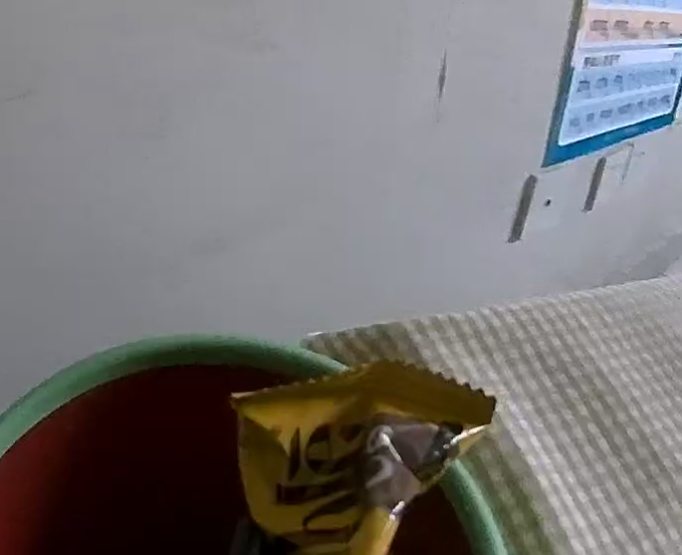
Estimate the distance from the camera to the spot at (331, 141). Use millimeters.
About 444 millimetres.
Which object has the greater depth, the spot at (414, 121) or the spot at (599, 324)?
The spot at (414, 121).
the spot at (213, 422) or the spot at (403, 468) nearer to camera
The spot at (403, 468).
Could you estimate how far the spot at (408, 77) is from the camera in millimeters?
About 462 millimetres.
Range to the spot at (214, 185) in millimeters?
About 397 millimetres.
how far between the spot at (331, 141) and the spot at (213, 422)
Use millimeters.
About 232 millimetres.
